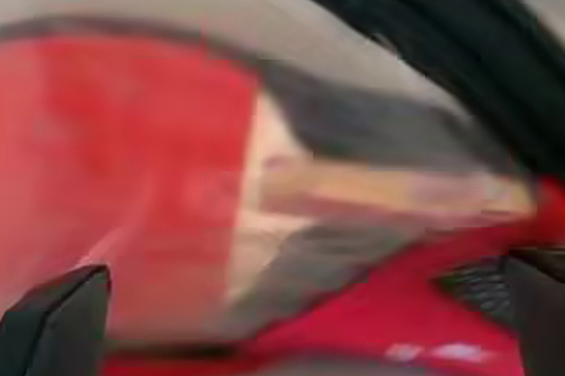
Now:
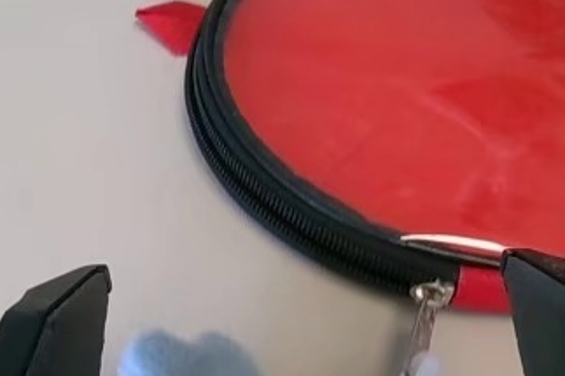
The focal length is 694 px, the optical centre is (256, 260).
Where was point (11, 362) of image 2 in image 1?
on the gripper
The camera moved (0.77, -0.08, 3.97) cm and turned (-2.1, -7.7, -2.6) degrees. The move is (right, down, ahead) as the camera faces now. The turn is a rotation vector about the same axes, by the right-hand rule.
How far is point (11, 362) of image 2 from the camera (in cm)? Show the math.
In image 1: it moves with the camera, so can't triangulate
Estimated depth ≈ 9.2 cm
